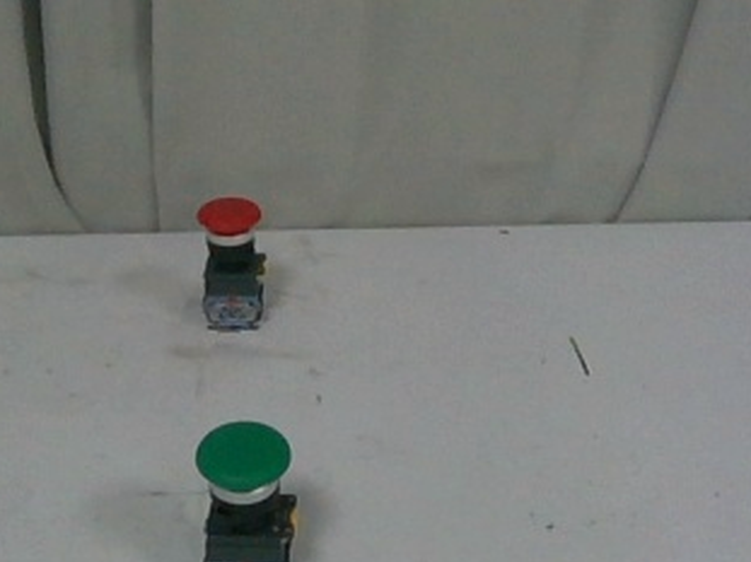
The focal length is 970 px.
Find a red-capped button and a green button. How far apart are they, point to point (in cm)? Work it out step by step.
Red-capped button: at (228, 218), depth ≈ 57.2 cm
Green button: at (245, 454), depth ≈ 38.8 cm
Gap in the image plane ≈ 10.8 cm
Depth gap = 57.2 − 38.8 = 18.4 cm
Distance = √(gap in the image plane² + depth gap²) = √(10.8² + 18.4²) = 21.3 cm
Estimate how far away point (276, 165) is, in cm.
67.3
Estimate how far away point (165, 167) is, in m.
0.671
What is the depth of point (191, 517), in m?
0.465
